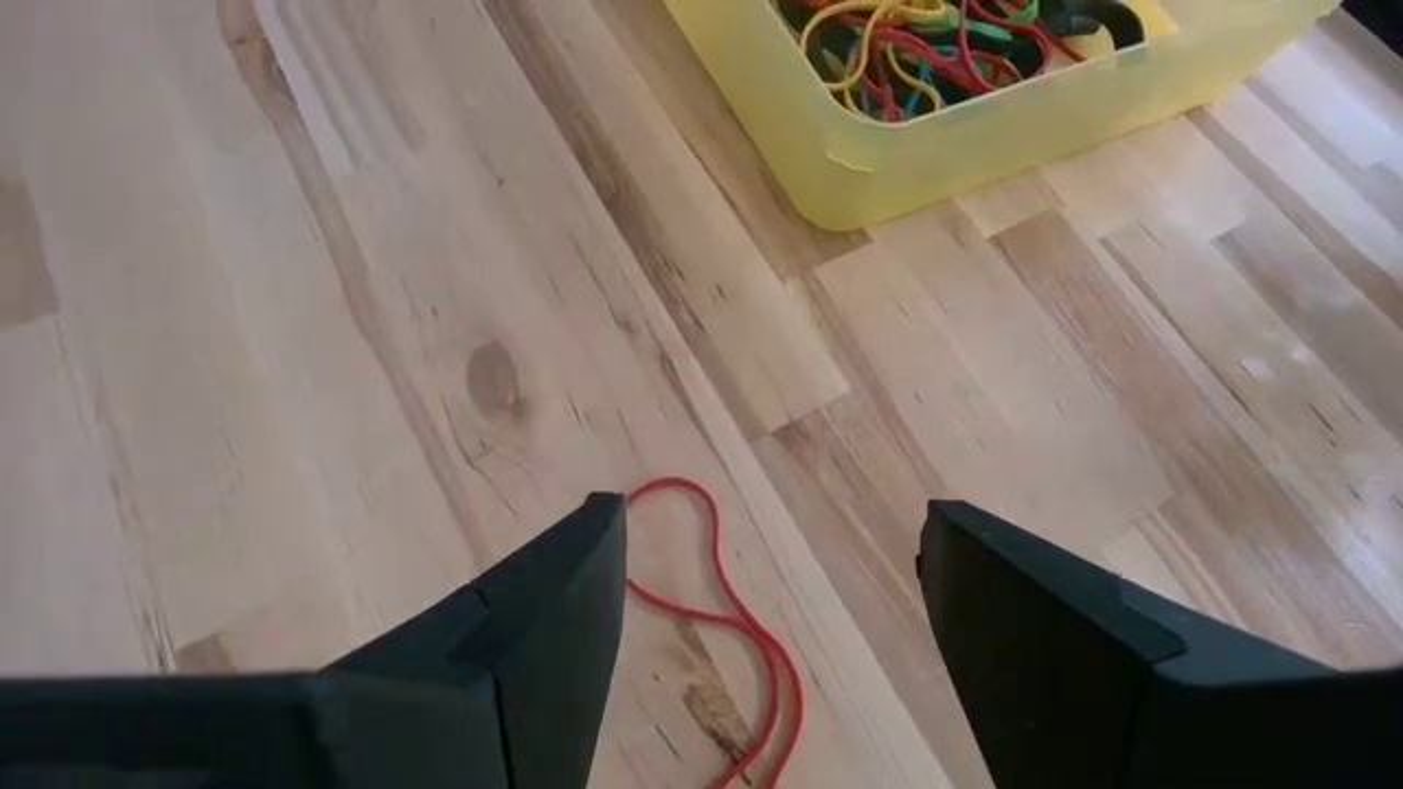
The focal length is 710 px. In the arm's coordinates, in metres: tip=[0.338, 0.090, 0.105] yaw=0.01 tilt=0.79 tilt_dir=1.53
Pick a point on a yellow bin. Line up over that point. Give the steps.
Yellow bin: pixel (860, 167)
Spot straight below the gripper: (729, 617)
Error right in the picture: about 0.040 m
Error up in the picture: about 0.137 m
Picture right, in the arm's axes = (cos(yaw), sin(yaw)) = (cos(0.01), sin(0.01)) = (1.000, 0.010)
Picture up, in the arm's axes = (-sin(yaw), cos(yaw)) = (-0.010, 1.000)
Move = error right * picture right + error up * picture up = 0.040 * (1.000, 0.010) + 0.137 * (-0.010, 1.000) = (0.039, 0.137) m
Target = tip + move = (0.338, 0.090) + (0.039, 0.137) = (0.377, 0.227) m
Length of the move = sqrt(0.039^2 + 0.137^2) = 0.142 m
Lined up before the move (within 0.02 m)? 0.142 >= 0.02, so no
